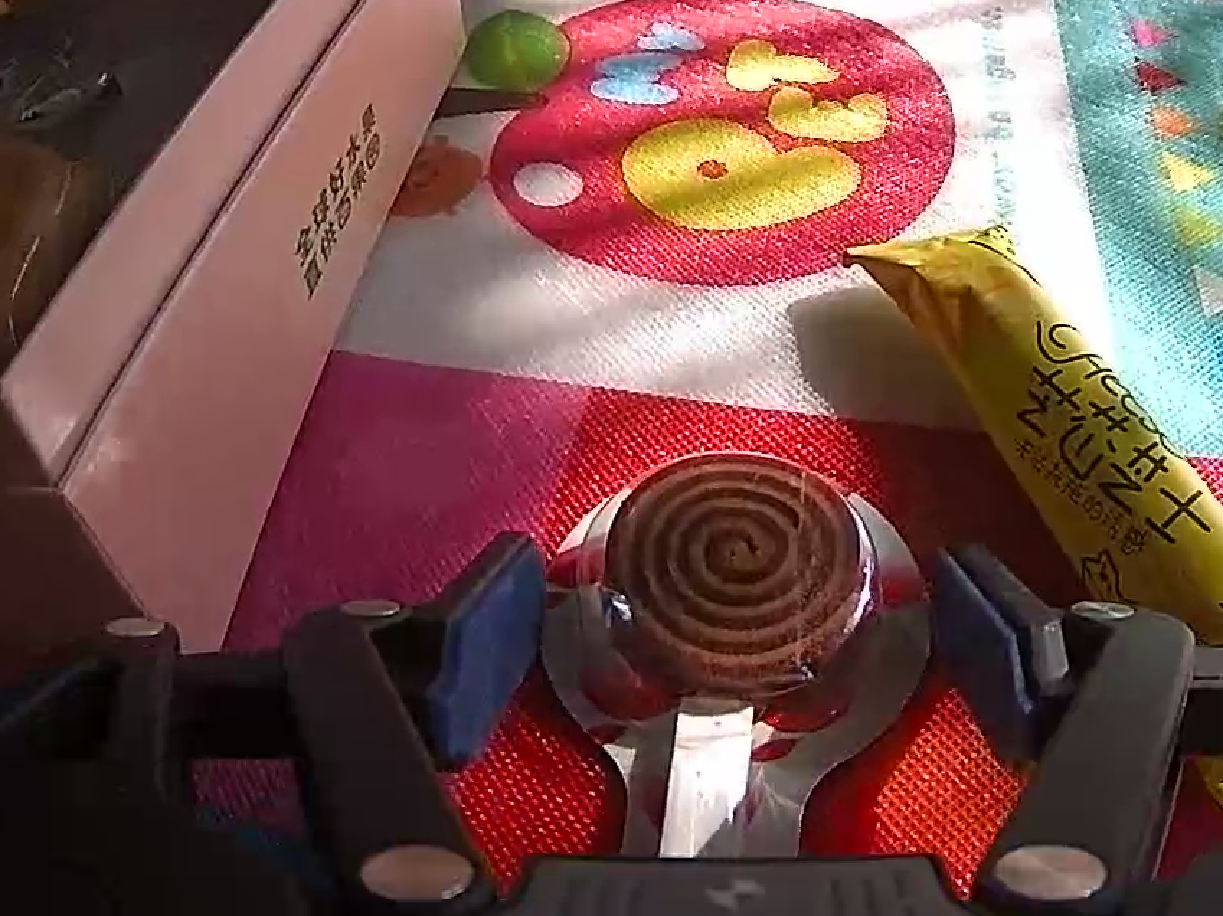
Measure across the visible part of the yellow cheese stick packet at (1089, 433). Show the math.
Physical size: about 2.3 cm
Edges: (1023, 487), (1133, 399)
Size in pixels = sqrt((1133 - 1023)^2 + (487 - 399)^2) = 141 px
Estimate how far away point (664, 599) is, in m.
0.13
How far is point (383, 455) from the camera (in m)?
0.19
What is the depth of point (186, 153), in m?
0.15
